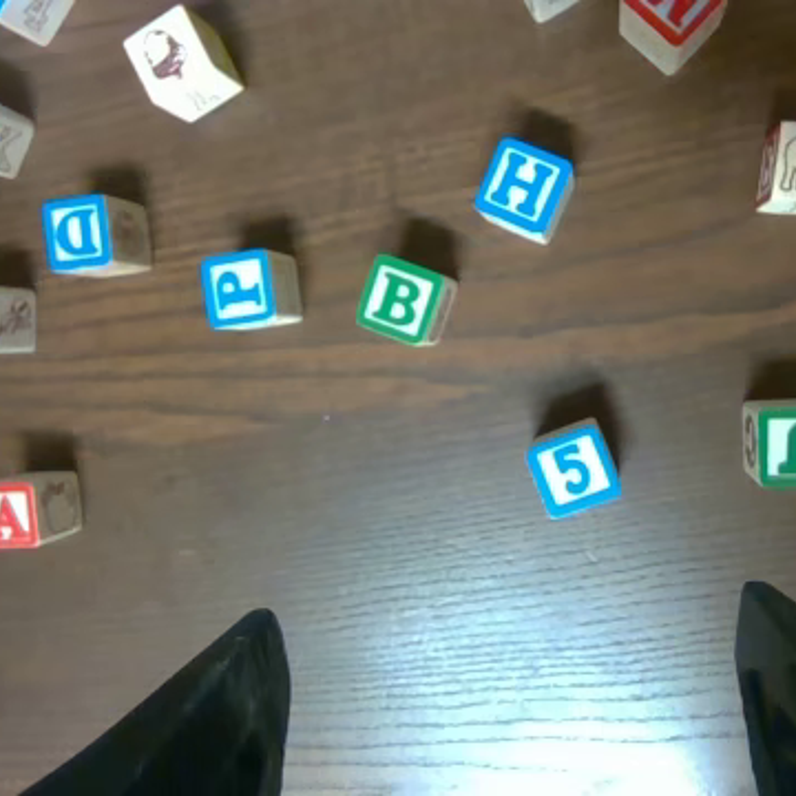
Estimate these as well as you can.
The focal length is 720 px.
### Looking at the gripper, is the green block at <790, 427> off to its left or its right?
right

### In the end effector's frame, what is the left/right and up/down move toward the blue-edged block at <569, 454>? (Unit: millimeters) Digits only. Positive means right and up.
30, -68

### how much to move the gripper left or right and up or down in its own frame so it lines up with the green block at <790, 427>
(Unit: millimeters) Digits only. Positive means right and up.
112, -53

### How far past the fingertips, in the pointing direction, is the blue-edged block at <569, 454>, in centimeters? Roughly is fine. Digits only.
18

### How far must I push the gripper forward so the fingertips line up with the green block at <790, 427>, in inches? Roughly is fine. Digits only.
7

